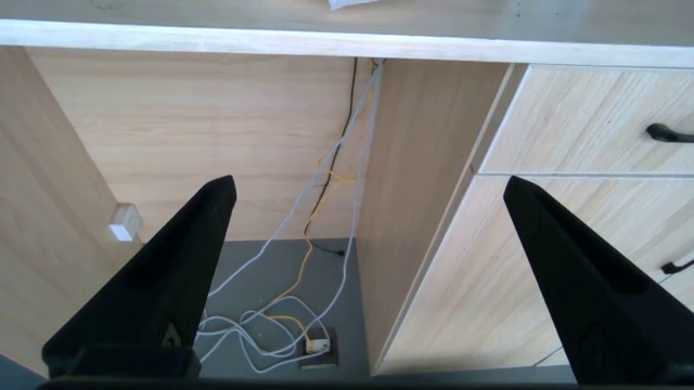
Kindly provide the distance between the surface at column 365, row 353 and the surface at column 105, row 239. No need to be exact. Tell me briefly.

Best guess: 32 inches.

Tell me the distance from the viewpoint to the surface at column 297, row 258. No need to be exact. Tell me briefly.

It's about 48 inches away.

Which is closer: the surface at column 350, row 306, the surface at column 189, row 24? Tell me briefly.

The surface at column 189, row 24 sits closer.

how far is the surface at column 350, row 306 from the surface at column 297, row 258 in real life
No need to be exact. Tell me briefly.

The distance is about 9 inches.

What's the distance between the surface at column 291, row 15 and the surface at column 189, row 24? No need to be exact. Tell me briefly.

About 3 inches.

